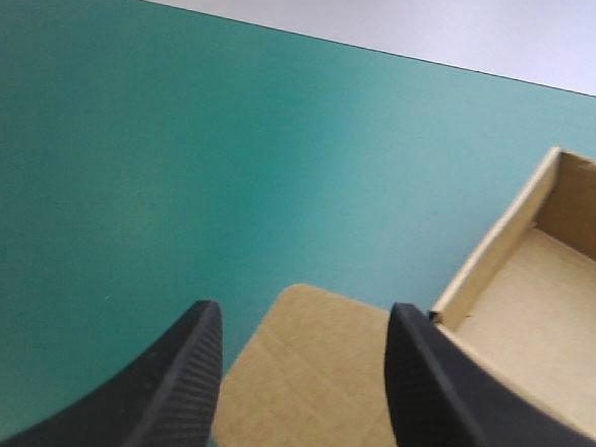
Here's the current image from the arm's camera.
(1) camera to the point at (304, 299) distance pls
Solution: 0.434 m
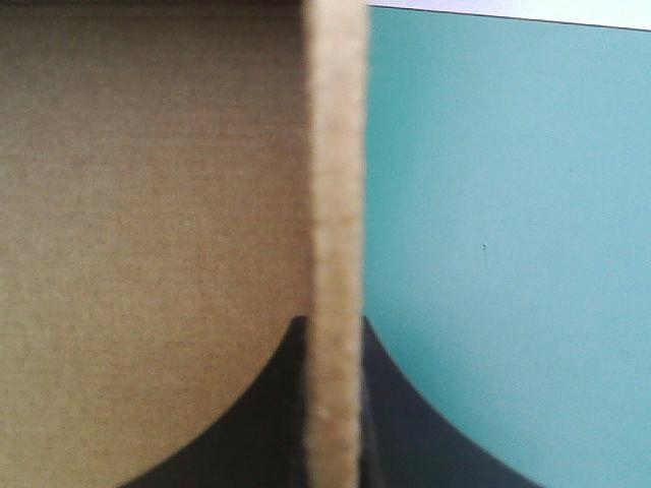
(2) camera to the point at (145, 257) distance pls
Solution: 0.161 m
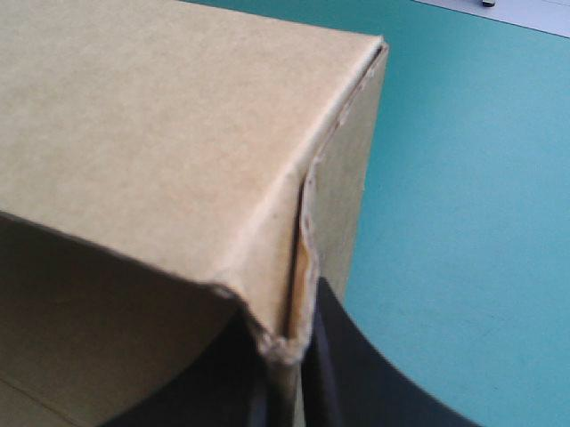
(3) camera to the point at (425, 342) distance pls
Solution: 0.249 m
